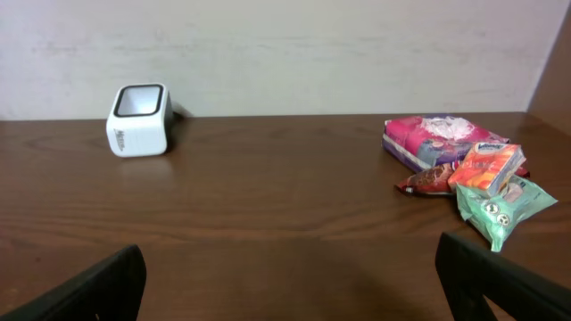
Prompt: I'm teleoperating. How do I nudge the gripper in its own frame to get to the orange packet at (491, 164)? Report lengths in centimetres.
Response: right by 24.4 centimetres / down by 7.5 centimetres / forward by 23.5 centimetres

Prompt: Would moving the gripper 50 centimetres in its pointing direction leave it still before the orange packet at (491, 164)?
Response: no

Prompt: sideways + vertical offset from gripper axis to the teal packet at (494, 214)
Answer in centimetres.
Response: right by 22.5 centimetres / down by 11.0 centimetres

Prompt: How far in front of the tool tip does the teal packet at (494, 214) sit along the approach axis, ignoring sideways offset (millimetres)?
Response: approximately 185 millimetres

